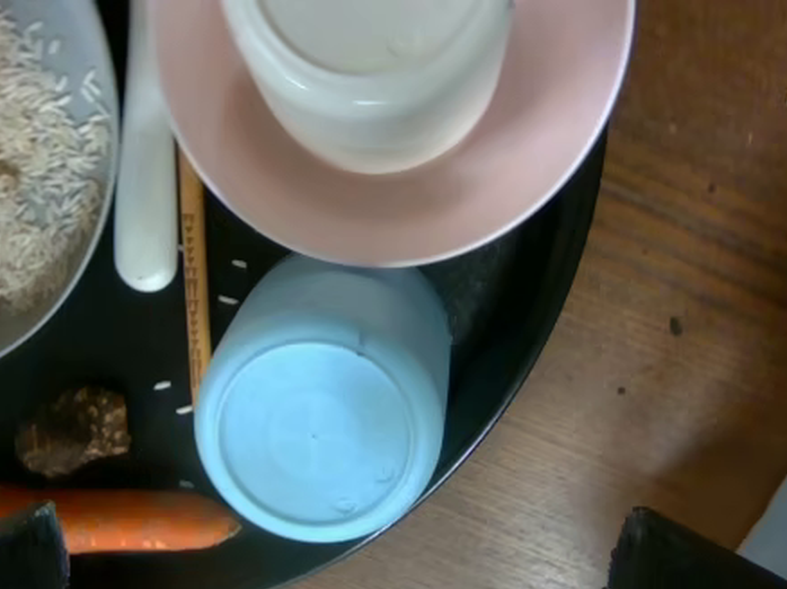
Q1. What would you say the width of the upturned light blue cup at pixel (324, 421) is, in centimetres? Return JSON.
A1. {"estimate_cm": 6}

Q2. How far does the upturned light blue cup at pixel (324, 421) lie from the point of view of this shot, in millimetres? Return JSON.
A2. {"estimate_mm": 137}

